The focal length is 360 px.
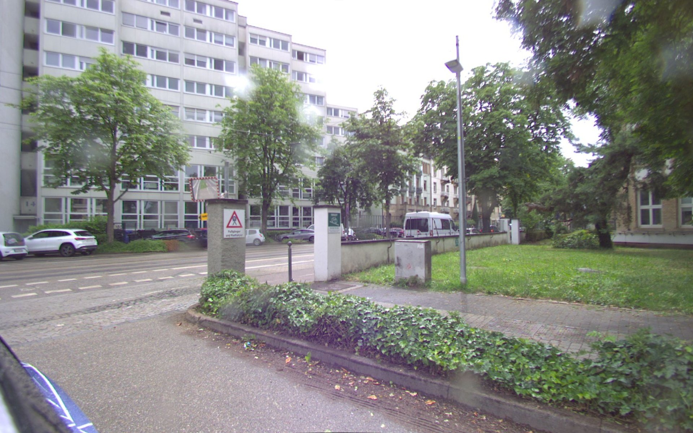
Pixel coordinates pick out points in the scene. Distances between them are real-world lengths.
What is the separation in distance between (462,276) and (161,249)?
69.4ft

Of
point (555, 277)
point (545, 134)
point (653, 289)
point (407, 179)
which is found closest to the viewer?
point (653, 289)

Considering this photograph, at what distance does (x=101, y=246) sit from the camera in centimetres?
2693

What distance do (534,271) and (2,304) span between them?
500 inches

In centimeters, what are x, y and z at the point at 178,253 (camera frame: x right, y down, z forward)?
(-1089, 248, 2408)

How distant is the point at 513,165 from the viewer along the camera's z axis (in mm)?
30381

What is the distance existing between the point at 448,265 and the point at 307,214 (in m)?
42.5

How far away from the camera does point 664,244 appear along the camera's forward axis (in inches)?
723

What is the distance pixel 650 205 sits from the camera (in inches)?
811

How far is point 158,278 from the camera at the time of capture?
11.7 m

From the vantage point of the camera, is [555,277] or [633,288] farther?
[555,277]

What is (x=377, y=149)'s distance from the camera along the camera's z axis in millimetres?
18019

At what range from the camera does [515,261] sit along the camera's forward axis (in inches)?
476

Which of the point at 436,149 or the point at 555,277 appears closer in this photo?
the point at 555,277

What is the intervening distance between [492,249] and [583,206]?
4.50m

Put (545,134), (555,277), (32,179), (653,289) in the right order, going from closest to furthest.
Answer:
(653,289) → (555,277) → (545,134) → (32,179)

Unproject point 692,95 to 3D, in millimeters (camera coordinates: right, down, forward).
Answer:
(6118, -2031, 6276)

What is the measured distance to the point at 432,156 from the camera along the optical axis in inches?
1366

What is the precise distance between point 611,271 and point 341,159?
108ft

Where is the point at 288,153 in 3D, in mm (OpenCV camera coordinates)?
(-5384, -6137, 36970)

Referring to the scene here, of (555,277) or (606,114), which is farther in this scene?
(606,114)

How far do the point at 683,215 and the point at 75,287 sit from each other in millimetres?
27465

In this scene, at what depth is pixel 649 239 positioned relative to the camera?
62.2 ft
